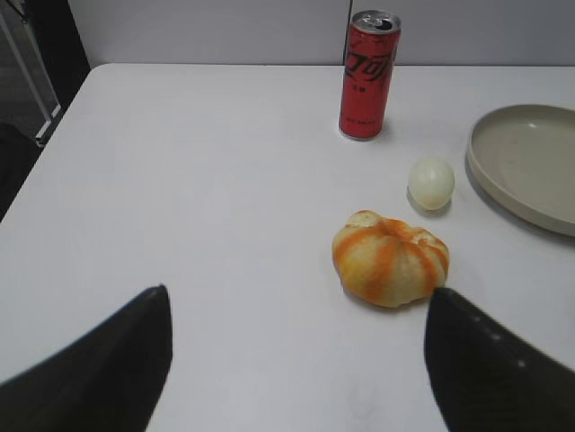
Input: What's the distance to the surface at column 147, row 141 from the camera position (meters)? A rough figure will do.
Output: 0.53 m.
Input: So how far away from us is the surface at column 284, row 60 in this picture (meters)? A rough figure will do.
Output: 0.66 m.
Input: Quick one: the surface at column 174, row 87 nearer the lens than the surface at column 202, row 274?
Output: No.
Input: Which is closer to the camera if you compare the surface at column 210, row 140 and the surface at column 482, row 216?
Output: The surface at column 482, row 216.
Input: Quick one: depth of the surface at column 488, row 223 (meters)? A rough figure will do.
Output: 0.43 m.
Input: Quick check: how far is the surface at column 482, row 216 from the surface at column 174, row 87 (meters)? A rough figure will do.
Output: 0.43 m.
Input: how far is the surface at column 202, row 274 from the surface at column 210, row 140 in real life
(Unit: meters) A rough figure will do.
Output: 0.20 m.
